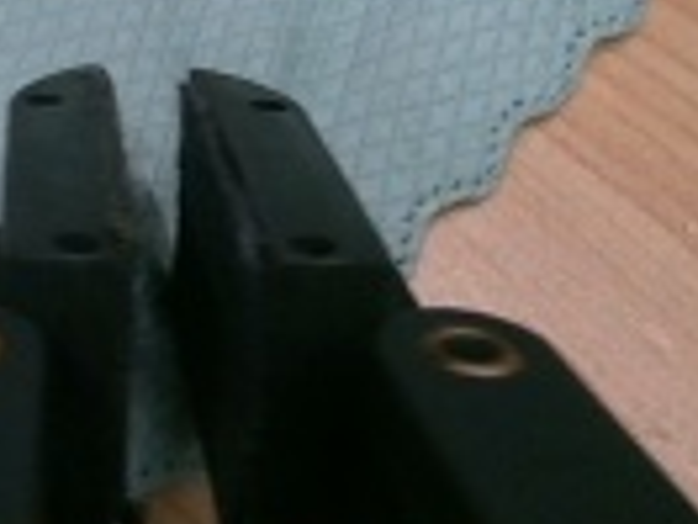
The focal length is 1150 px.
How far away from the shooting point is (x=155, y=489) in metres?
0.099

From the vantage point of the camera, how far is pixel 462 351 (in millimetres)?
76

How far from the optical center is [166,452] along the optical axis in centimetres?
9.1

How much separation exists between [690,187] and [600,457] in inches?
2.72

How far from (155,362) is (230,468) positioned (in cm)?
1.5

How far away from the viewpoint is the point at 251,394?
7.8 cm

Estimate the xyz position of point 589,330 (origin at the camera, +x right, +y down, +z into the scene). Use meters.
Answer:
(0.022, 0.006, 0.121)

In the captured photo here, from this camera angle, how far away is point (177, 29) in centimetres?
11.1

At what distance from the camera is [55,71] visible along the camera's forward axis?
9.7 centimetres

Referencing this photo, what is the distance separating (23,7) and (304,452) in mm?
62

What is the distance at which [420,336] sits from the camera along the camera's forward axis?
0.248ft

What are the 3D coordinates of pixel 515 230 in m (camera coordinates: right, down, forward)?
(0.016, -0.003, 0.124)

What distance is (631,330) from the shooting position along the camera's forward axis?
123mm

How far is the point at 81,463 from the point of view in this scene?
0.249 ft

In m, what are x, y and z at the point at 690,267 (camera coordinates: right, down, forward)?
(0.032, 0.000, 0.127)

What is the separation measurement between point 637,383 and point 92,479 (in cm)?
6.1
